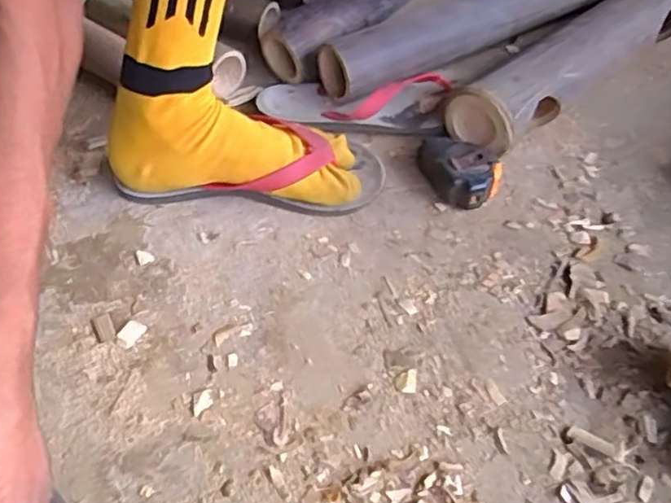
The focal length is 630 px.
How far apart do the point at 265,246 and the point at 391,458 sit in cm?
20.6

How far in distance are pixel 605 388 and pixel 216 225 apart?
0.33 metres

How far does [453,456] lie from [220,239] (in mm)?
257

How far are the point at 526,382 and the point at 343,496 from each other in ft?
0.50

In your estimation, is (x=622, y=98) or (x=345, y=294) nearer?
(x=345, y=294)

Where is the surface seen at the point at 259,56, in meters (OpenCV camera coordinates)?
(-0.081, -0.208, 0.671)

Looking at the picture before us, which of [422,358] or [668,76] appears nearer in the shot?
[422,358]

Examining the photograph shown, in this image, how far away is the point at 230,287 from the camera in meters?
0.50

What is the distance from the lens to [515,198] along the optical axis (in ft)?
1.87

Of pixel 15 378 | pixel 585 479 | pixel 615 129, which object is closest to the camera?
pixel 15 378

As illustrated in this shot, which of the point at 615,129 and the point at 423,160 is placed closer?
the point at 423,160

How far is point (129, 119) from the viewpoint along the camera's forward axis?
1.652ft

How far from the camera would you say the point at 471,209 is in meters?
0.56

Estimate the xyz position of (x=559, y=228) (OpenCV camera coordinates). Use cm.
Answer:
(19.5, -2.0, 54.7)

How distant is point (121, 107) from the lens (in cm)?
50.7

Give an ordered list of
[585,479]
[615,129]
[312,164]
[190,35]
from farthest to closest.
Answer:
[615,129], [312,164], [190,35], [585,479]

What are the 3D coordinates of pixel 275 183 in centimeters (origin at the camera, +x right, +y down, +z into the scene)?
(-5.0, -5.8, 53.3)

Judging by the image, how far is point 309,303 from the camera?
19.49 inches

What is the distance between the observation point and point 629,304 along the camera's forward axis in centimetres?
48.7

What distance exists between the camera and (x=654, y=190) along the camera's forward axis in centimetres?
56.9

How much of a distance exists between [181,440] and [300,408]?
8.2 cm

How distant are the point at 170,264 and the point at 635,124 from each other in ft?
1.59

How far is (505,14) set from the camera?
0.67 meters
